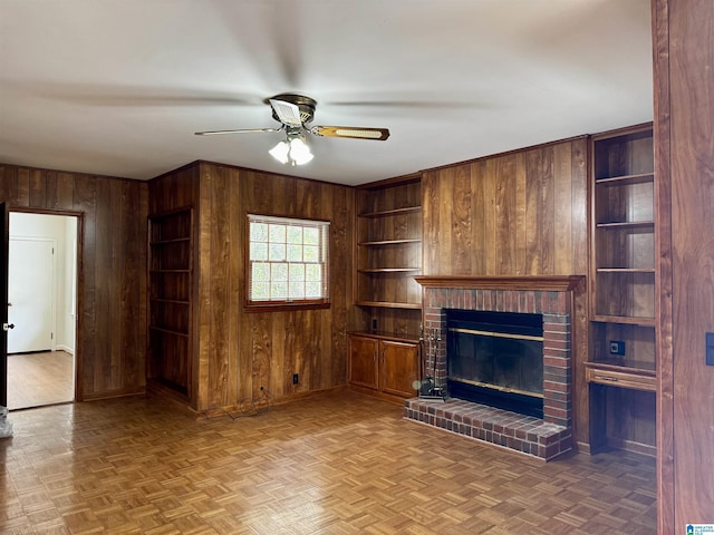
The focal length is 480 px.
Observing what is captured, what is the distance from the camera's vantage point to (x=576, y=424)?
3936mm

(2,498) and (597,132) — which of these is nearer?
(2,498)

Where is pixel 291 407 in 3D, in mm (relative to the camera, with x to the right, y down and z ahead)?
(-717, 1538, 5246)

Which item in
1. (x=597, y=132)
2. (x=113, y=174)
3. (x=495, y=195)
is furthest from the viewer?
(x=113, y=174)

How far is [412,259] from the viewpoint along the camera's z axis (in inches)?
229

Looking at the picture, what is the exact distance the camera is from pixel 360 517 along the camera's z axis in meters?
2.80

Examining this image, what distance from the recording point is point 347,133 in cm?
289

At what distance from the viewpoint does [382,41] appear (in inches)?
91.6

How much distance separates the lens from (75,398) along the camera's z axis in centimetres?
541

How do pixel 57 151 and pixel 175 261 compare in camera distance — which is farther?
pixel 175 261

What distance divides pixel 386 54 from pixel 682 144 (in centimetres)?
142

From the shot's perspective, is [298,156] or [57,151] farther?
[57,151]

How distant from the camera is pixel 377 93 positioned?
9.86 feet

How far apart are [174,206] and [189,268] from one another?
724 mm

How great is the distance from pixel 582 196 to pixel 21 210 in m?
5.52

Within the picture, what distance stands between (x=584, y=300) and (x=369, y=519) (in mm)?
2433

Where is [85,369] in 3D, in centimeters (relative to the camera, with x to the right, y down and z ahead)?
(-310, 117, 545)

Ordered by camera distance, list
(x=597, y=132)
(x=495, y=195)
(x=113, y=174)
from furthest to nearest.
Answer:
(x=113, y=174) > (x=495, y=195) > (x=597, y=132)

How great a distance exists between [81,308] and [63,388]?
1.28 meters

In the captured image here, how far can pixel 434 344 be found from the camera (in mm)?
4945

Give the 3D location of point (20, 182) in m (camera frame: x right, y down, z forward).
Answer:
(-3.55, -0.90, 5.04)

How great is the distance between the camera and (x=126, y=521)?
2.74m

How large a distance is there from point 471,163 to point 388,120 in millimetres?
1475
